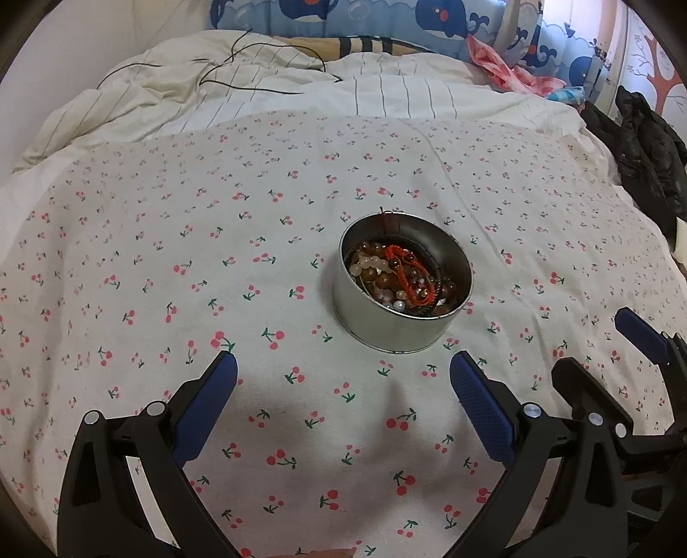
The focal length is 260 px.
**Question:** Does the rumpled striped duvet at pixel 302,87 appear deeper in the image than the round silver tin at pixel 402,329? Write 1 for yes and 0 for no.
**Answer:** 1

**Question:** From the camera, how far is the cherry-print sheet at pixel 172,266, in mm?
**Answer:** 200

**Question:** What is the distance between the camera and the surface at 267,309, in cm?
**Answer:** 18.6

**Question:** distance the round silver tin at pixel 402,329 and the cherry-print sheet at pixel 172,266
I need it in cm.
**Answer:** 19.6

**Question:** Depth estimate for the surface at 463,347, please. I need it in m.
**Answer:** 0.180

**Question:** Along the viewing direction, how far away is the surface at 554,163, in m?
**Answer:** 0.360

